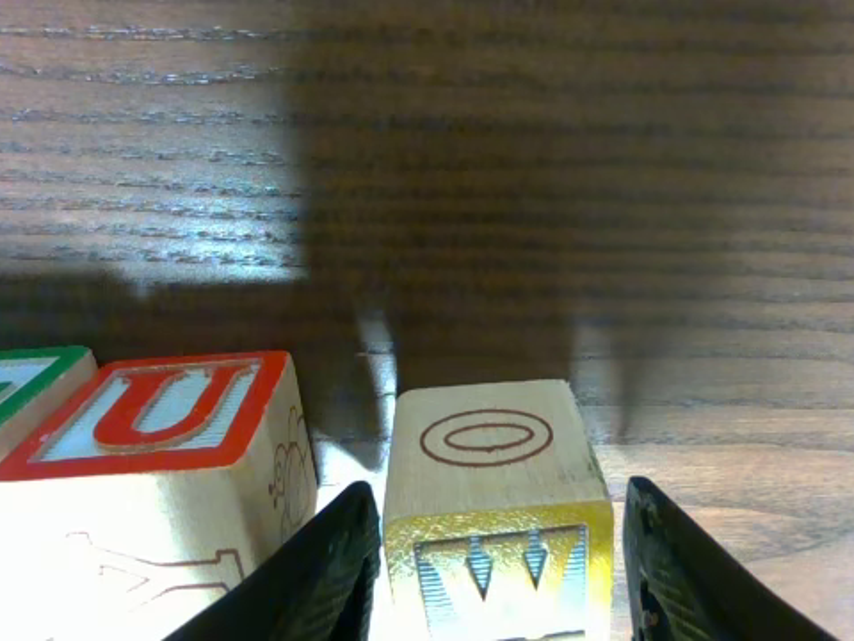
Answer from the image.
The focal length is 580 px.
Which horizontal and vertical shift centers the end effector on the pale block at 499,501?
right: 0.1 centimeters, up: 1.8 centimeters
